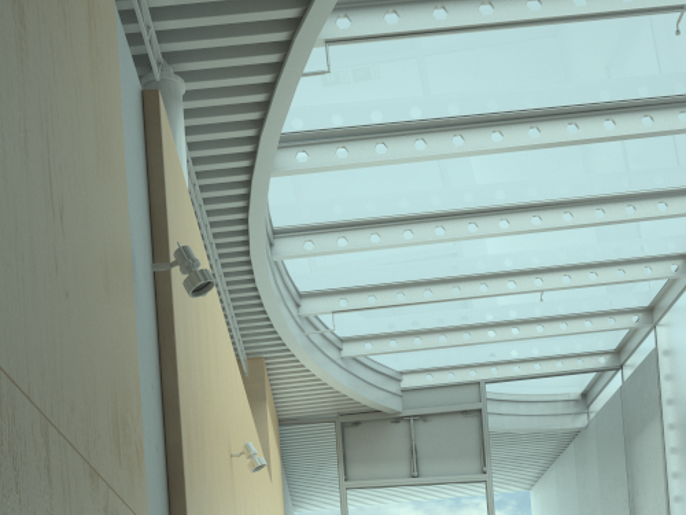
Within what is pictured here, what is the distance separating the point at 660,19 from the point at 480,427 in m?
8.08

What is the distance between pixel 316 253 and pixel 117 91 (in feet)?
23.4

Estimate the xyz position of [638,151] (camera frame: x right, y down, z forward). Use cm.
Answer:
(253, -87, 1082)

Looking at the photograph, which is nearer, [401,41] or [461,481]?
[401,41]

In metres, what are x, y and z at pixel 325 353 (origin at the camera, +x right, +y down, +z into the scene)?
(-0.21, 1.05, 14.04)

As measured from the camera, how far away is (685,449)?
43.9 feet

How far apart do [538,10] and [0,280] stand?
672cm

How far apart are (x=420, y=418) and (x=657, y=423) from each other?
10.9ft

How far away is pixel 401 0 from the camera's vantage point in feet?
27.3

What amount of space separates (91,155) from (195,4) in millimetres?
3851

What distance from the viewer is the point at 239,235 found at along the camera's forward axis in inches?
401

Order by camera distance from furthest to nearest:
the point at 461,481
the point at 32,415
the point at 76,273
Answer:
1. the point at 461,481
2. the point at 76,273
3. the point at 32,415

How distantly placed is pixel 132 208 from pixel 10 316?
2.46 metres

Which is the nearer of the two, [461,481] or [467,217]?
[467,217]

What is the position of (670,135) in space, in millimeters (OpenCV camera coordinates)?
(2587, -925, 10028)

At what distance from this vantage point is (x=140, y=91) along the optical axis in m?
5.55

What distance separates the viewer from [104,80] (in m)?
4.08

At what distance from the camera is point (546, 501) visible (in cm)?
1569

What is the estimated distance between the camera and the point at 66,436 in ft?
9.17

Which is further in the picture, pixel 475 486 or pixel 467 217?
pixel 475 486

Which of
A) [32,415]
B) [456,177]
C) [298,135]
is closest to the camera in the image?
[32,415]

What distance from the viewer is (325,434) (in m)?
16.0

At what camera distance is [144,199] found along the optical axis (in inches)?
208
